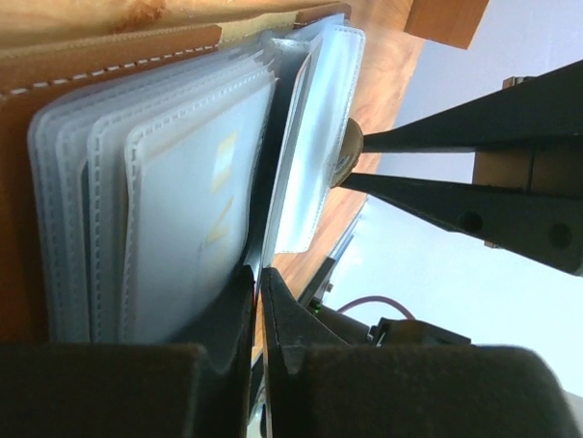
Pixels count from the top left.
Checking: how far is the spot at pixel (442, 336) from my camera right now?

Approximately 36.2 cm.

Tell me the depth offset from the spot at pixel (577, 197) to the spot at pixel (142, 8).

Approximately -7.3 cm.

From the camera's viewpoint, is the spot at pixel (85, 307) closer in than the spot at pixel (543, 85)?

Yes.

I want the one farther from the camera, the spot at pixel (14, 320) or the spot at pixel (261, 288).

The spot at pixel (261, 288).

